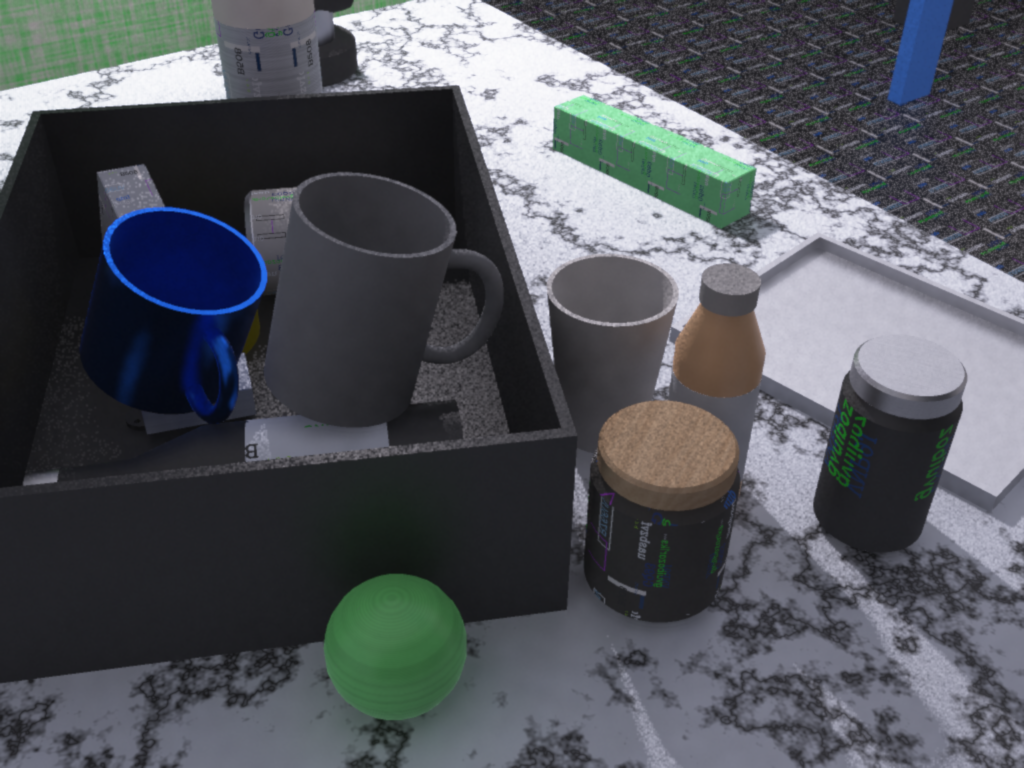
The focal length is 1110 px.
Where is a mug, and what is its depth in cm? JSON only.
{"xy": [160, 336], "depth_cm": 58.3}
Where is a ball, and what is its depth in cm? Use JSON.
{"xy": [395, 646], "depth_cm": 48.4}
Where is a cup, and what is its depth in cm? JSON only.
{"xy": [608, 351], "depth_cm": 61.4}
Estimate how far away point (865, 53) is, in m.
3.254
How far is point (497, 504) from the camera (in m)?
0.521
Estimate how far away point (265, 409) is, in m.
0.700
